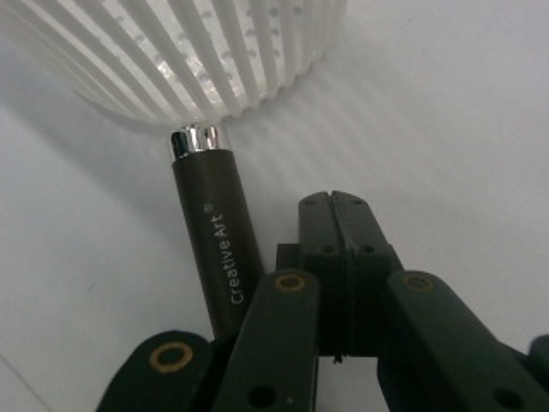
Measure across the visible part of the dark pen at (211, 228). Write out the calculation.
Real size ≈ 1.7 cm
Opposite edges: (191, 234), (249, 220)
Size in the image = √((249 − 191)² + (234 − 220)²) = 60 px
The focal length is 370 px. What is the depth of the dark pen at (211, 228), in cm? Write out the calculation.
Distance from the camera = focal length × real size ÷ size in the image = 370 × 1.7 ÷ 60 = 10.5 cm
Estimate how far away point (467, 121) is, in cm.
12.5
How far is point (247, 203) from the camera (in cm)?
12.6
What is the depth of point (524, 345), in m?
0.11
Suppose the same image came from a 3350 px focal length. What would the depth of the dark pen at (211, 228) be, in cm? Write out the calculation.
Distance from the camera = focal length × real size ÷ size in the image = 3350 × 1.7 ÷ 60 = 94.9 cm
